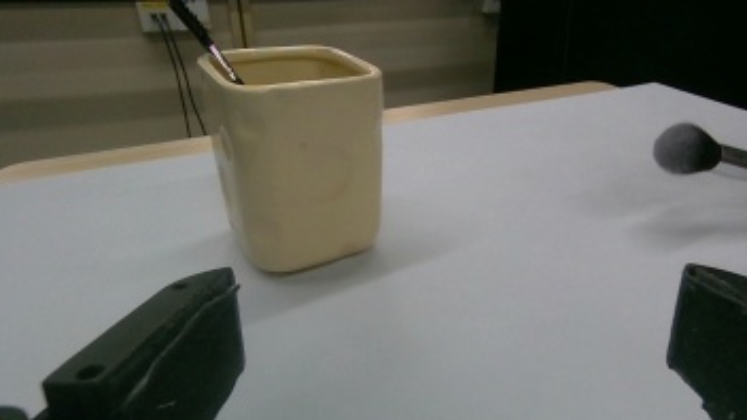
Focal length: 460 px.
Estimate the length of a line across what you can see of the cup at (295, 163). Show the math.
Real size ~ 13.3 cm
Edges: (288, 48), (303, 268)
Size in the image = sqrt((303 - 288)**2 + (268 - 48)**2) = 221 px
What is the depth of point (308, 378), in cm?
20.9
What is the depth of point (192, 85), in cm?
131.9
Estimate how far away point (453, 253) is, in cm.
29.6
